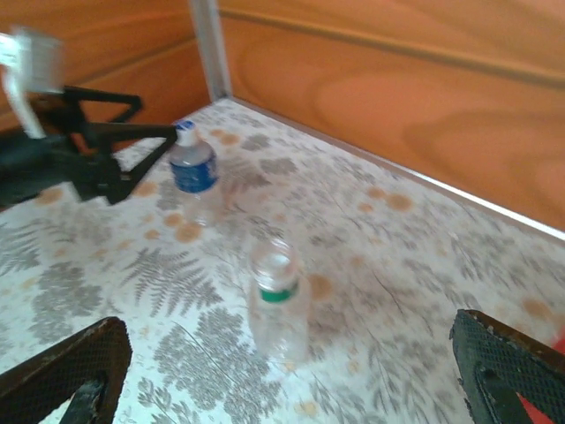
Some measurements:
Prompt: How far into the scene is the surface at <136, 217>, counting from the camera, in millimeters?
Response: I'd estimate 555 millimeters.

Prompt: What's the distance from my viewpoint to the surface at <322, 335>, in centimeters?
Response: That's 39.4 centimeters.

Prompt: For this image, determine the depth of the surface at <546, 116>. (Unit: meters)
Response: It's 0.437 meters away.

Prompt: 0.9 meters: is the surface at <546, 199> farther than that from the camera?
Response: no

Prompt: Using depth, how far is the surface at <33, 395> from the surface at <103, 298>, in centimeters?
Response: Somewhere around 44.0 centimeters.

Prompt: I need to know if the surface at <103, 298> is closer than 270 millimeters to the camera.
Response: no

